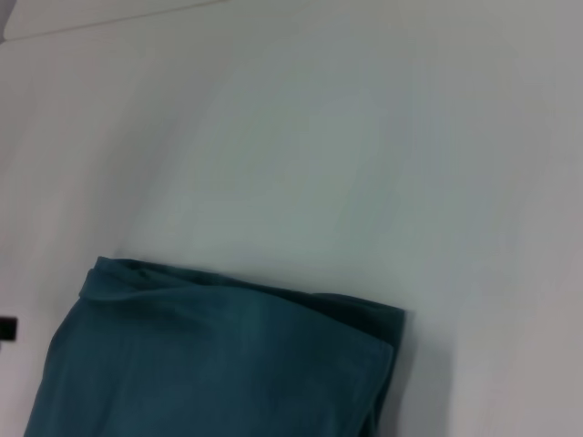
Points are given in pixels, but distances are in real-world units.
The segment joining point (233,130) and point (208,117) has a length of 4.0 cm.
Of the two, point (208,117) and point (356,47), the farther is point (208,117).
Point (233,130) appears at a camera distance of 47.5 cm.
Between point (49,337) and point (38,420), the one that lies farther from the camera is point (49,337).
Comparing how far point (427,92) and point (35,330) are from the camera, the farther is point (35,330).
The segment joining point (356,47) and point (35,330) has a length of 37.9 cm.
